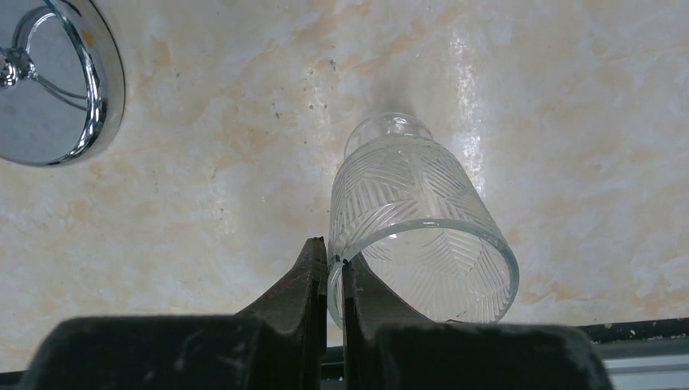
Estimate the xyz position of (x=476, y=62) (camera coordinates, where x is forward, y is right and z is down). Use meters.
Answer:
(0.220, 0.083, -0.085)

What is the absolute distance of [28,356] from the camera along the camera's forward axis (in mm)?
382

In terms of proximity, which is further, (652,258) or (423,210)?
(652,258)

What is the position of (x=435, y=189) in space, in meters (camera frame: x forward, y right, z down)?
(0.124, 0.032, -0.003)

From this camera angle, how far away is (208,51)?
233 mm

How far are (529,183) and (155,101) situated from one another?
27.4cm

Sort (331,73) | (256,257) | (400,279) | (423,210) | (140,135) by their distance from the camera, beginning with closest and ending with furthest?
(423,210), (400,279), (331,73), (140,135), (256,257)

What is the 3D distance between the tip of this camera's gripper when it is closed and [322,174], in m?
0.119

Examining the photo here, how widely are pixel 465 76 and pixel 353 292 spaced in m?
0.185

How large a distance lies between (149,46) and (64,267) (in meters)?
0.230

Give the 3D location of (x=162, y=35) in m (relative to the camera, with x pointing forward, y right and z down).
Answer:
(0.231, -0.121, -0.108)

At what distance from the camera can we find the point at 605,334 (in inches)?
11.80

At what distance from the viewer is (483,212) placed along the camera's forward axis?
124 millimetres

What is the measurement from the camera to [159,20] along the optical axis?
0.227 m

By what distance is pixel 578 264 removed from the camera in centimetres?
27.2

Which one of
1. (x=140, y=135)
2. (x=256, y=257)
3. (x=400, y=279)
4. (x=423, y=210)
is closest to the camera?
(x=423, y=210)

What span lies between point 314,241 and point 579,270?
243mm

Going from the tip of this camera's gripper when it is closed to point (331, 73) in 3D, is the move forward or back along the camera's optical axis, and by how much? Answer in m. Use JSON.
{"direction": "forward", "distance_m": 0.082}

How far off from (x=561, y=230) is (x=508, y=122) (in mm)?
96

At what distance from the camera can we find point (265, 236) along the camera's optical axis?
28.9 centimetres

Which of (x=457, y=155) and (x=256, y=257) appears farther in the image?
(x=256, y=257)

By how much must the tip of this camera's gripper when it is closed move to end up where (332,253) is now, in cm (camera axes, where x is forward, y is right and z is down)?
(-2.5, 0.0, -0.1)

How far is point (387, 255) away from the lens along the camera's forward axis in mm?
156

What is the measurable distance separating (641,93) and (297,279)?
250 mm

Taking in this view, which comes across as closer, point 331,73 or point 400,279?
point 400,279

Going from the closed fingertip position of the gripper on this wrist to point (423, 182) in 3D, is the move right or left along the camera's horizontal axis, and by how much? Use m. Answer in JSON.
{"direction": "right", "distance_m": 0.033}

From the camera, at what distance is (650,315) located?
0.285 m
